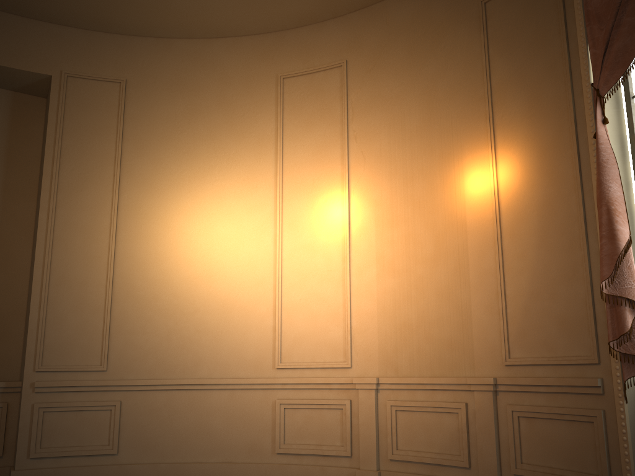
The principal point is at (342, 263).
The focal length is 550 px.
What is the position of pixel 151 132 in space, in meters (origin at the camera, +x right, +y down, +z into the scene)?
(-1.86, -1.28, 5.35)

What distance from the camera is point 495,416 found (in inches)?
148

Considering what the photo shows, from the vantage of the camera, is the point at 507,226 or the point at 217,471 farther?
the point at 217,471

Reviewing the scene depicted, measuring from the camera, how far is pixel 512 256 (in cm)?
384

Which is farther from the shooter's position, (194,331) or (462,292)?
(194,331)

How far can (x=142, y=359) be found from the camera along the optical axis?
494cm

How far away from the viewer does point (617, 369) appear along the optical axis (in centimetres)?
312

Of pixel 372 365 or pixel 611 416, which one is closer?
pixel 611 416

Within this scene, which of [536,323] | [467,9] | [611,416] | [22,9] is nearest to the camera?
[611,416]

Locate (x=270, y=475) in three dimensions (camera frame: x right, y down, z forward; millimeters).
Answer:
(-611, 1791, 4650)

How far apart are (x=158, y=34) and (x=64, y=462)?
4.10 meters

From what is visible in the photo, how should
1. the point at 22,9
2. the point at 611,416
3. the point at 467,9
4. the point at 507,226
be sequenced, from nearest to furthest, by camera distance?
1. the point at 611,416
2. the point at 507,226
3. the point at 467,9
4. the point at 22,9

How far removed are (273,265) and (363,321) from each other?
1.01 meters

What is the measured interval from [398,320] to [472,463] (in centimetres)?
120

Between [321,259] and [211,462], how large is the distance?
2.01 m

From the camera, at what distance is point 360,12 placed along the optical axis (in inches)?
202

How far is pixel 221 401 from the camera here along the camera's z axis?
16.0ft

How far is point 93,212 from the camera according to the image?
5.10 metres

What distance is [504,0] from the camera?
4.14 metres

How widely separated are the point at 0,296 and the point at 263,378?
2.62 metres

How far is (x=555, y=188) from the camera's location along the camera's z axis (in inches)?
142

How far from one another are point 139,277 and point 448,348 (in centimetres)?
288

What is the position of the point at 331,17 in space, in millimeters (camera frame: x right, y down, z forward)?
(-109, -2355, 5253)
